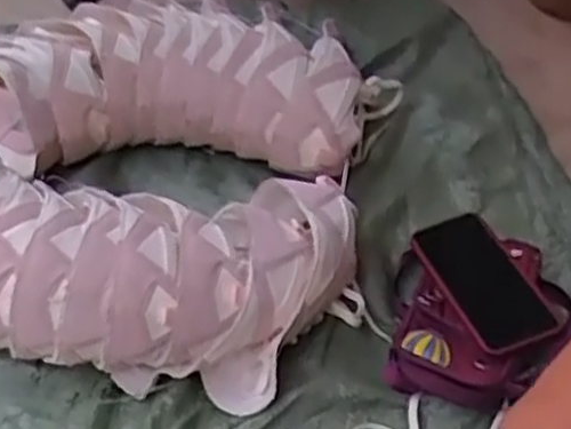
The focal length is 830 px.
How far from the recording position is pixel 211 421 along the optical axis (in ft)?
2.545

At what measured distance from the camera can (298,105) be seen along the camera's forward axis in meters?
0.900

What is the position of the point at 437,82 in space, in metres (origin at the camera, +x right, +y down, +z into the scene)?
(0.183, -0.158, 1.017)

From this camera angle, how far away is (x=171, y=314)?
720 millimetres

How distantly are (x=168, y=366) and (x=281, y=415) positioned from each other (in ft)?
0.378

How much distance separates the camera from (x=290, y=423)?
77.4 centimetres

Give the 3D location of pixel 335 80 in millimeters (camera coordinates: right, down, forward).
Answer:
(53, -143, 897)

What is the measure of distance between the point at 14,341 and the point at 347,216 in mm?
331

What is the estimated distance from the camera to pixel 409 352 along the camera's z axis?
0.783m

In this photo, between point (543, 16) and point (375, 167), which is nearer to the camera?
point (375, 167)

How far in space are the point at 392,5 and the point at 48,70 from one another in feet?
1.587

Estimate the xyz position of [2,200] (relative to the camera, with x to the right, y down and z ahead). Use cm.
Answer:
(-26.1, -1.3, 75.6)

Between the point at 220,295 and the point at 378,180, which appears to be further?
the point at 378,180

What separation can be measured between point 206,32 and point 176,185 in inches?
6.81

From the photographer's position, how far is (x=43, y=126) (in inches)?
34.76

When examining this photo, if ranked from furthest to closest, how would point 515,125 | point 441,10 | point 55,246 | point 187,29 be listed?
point 441,10 → point 515,125 → point 187,29 → point 55,246

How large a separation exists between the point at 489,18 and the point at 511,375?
638mm

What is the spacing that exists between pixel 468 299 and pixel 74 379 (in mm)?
393

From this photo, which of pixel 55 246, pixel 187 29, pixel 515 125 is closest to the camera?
pixel 55 246

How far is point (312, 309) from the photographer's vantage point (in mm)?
768

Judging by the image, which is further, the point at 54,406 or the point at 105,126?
the point at 105,126

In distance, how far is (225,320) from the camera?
0.741 m

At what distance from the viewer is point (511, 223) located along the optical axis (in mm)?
943
